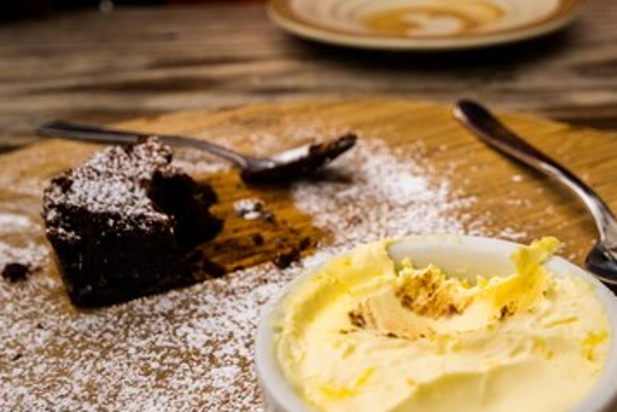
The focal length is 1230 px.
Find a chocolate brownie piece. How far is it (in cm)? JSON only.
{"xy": [127, 224], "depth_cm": 31.4}
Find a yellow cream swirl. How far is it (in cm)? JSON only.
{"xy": [441, 345], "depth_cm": 23.8}
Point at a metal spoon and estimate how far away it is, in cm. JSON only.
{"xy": [616, 239], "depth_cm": 32.8}
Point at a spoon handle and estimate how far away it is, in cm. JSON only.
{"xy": [543, 165], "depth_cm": 36.4}
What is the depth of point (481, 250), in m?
0.271
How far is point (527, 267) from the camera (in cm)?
25.9
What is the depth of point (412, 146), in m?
0.391
